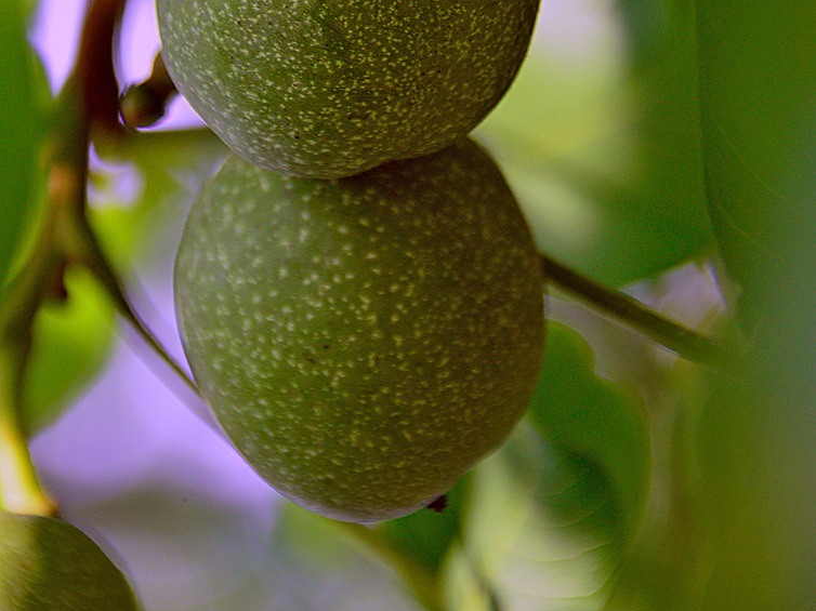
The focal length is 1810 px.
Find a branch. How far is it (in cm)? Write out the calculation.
Pixel: (641, 318)
Opposite edges: (542, 263), (735, 367)
Span in pixels = sqrt((735 - 542)^2 + (367 - 263)^2) = 219 px
Actual span ≈ 2.8 cm
Distance from the camera = focal length * actual span / span in pixels = 1810 * 2.8 / 219 = 23.1 cm
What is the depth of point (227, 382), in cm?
20.4
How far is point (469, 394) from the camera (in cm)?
20.1
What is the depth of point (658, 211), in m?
0.285
